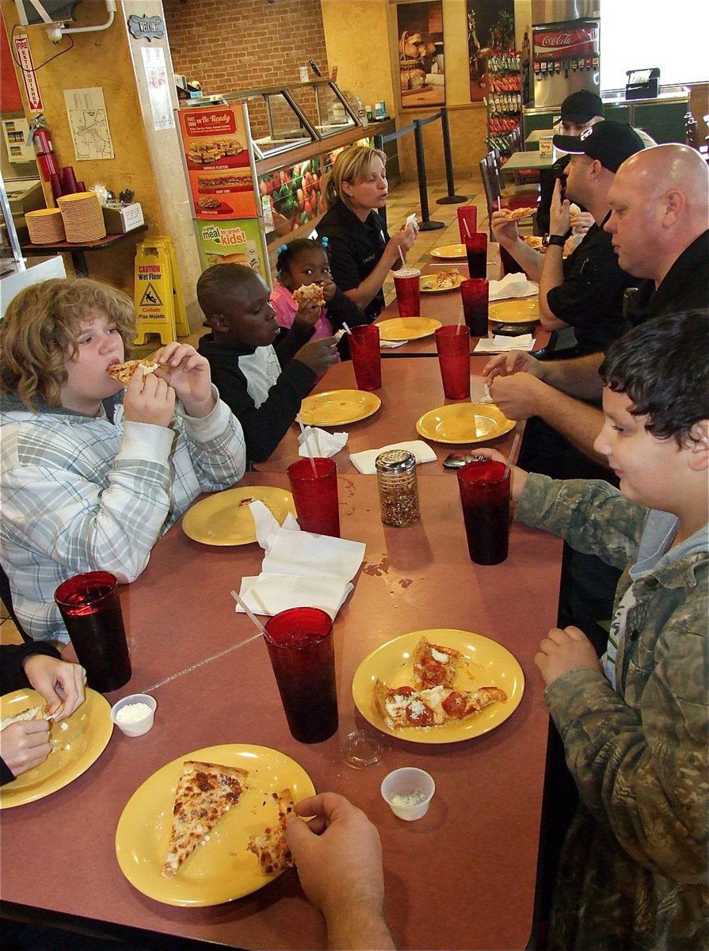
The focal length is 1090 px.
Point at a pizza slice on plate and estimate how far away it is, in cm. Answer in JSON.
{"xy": [431, 704], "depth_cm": 134.6}
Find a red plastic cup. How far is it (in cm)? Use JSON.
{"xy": [304, 671], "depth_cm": 127.6}
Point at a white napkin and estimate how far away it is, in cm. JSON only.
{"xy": [299, 567], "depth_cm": 161.9}
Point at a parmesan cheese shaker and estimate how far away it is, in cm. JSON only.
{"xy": [398, 486], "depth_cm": 170.2}
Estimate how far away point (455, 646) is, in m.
1.42
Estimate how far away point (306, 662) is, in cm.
127.4
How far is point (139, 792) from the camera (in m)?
1.27
